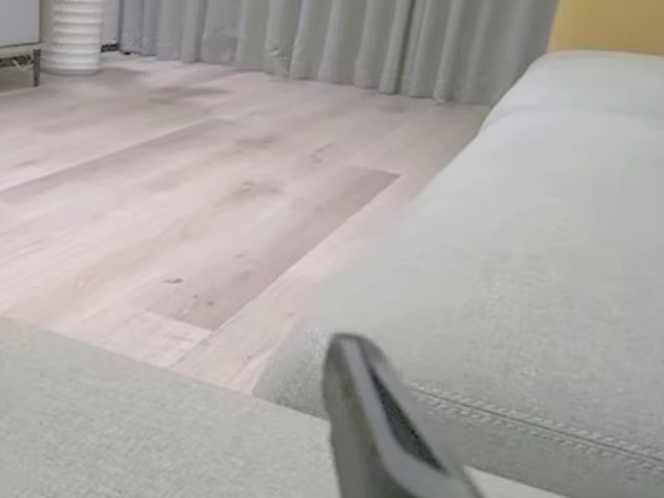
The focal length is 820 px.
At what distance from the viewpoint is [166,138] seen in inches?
96.22

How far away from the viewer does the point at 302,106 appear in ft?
10.372

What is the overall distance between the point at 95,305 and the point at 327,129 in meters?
1.671

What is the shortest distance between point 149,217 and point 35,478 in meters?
1.487

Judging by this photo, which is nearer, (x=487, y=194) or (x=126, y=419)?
(x=126, y=419)

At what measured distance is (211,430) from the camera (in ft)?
1.164

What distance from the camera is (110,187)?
1914 millimetres

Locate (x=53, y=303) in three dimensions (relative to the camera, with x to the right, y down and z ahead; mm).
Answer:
(-448, 87, 1270)

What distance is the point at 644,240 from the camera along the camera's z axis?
0.757 metres

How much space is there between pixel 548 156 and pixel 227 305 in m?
0.572

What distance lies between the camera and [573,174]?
0.966 meters

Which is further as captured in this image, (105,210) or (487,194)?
(105,210)

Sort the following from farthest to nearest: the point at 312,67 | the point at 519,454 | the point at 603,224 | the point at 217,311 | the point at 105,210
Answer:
the point at 312,67, the point at 105,210, the point at 217,311, the point at 603,224, the point at 519,454

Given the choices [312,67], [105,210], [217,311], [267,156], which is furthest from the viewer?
[312,67]

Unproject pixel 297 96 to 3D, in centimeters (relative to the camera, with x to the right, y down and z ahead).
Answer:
(-14.8, -60.9, 336.4)

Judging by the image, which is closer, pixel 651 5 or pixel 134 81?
pixel 651 5

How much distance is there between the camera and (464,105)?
362.8cm

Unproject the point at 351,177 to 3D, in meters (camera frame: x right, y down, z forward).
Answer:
(0.045, -0.191, 2.288)

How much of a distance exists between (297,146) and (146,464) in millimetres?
2282

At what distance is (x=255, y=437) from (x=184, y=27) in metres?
3.822

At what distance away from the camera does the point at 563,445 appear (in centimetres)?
49.7

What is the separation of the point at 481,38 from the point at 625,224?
292.7 cm

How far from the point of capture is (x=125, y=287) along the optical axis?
1.379 metres
